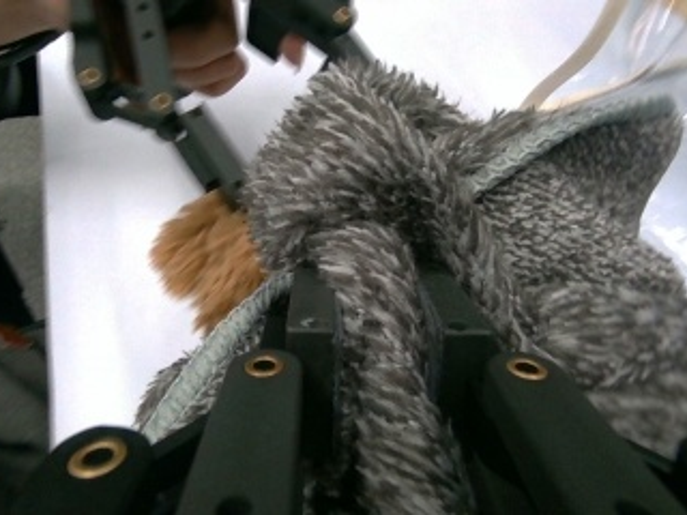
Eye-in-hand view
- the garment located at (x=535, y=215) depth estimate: 11.2 cm
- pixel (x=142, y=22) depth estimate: 14.6 cm
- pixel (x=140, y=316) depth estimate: 23.2 cm
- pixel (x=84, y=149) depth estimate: 30.9 cm
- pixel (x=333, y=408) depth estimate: 7.4 cm
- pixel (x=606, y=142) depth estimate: 12.5 cm
